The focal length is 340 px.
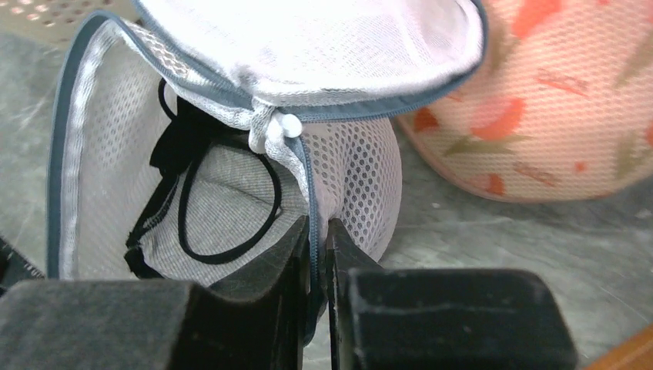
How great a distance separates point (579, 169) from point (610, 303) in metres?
0.100

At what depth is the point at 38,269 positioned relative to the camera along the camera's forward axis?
0.343 m

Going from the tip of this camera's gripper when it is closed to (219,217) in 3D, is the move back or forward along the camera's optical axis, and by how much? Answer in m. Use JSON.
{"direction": "forward", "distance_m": 0.046}

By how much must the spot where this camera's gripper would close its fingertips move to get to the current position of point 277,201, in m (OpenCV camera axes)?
(-0.023, -0.009, 0.027)

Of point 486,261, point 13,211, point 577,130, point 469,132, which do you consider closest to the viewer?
point 577,130

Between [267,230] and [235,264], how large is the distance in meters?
0.028

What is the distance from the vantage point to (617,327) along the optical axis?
199 millimetres

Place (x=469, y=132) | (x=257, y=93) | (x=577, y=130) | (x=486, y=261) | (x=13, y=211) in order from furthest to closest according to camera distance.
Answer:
(x=13, y=211)
(x=486, y=261)
(x=469, y=132)
(x=577, y=130)
(x=257, y=93)

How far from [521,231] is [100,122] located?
25.1 centimetres

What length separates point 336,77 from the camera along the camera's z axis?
0.114 m

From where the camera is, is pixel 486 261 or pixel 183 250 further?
pixel 486 261

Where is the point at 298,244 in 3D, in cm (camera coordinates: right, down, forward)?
(-1.1, 1.9, 10.6)

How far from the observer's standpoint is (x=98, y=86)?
15.7 cm

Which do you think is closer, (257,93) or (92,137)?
(257,93)

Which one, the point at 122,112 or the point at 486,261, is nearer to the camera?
the point at 122,112

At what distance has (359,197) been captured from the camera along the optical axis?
15.2 cm

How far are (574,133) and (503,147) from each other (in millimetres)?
32

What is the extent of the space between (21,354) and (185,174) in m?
0.198

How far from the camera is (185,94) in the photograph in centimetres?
12.3

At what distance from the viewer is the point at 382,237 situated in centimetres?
16.6

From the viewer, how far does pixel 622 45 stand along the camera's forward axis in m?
0.138

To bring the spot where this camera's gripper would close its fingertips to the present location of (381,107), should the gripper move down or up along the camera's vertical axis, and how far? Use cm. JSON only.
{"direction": "up", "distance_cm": 4.6}

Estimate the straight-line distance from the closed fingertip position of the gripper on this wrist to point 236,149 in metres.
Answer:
0.081

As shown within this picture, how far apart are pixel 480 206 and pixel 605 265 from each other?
0.079 metres

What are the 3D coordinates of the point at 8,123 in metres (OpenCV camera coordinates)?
(-0.355, -0.065, 0.362)

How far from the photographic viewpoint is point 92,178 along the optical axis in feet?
0.557

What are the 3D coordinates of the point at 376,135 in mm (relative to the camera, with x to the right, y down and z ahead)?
(22, -23, 164)
